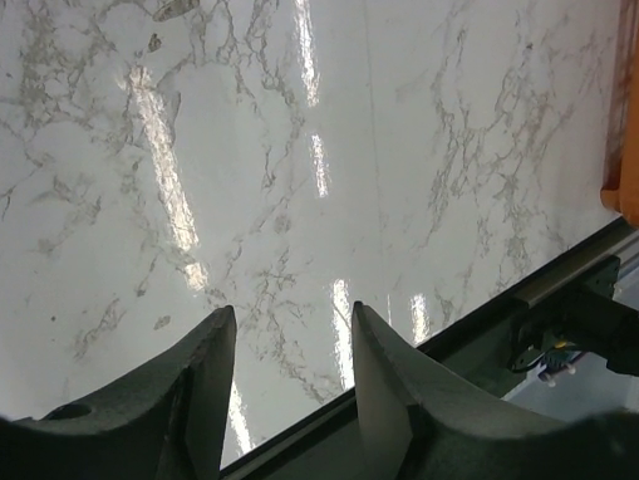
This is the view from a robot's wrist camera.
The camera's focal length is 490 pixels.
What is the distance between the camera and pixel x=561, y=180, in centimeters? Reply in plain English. Along the camera's viewing axis, pixel x=561, y=180 is 49.1 cm out.
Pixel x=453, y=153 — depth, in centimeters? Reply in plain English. Measured from the camera, pixel x=453, y=153 is 38.3 cm away.
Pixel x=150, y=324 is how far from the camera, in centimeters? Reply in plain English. From the lens, pixel x=150, y=324 is about 27.7 cm away.
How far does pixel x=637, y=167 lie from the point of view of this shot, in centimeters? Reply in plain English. Pixel x=637, y=167 has a depth from the camera of 50.8 cm.
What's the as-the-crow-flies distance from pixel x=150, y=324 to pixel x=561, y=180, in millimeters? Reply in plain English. Pixel x=150, y=324 and pixel x=561, y=180 sit about 410 mm from each other.
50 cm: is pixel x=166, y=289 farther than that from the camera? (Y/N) N
